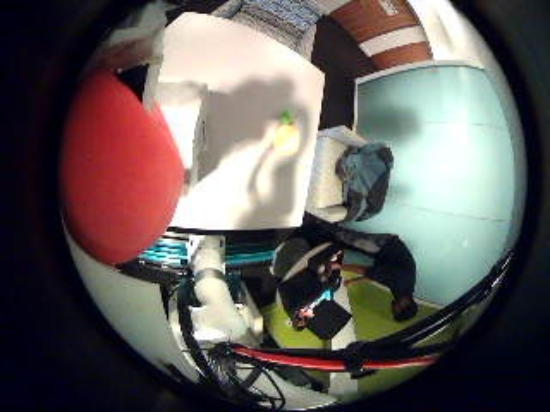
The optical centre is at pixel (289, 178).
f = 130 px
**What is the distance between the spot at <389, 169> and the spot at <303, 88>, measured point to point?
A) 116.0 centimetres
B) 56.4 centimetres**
A) 116.0 centimetres

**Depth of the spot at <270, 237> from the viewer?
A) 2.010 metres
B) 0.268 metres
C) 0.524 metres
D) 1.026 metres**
C) 0.524 metres

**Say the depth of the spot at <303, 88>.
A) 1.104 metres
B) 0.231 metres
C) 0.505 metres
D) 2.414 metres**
C) 0.505 metres

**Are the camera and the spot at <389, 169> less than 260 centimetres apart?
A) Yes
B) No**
A) Yes

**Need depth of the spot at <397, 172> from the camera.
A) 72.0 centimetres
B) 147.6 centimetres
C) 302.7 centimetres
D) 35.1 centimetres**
B) 147.6 centimetres

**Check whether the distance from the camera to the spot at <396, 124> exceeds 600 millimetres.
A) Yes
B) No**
A) Yes

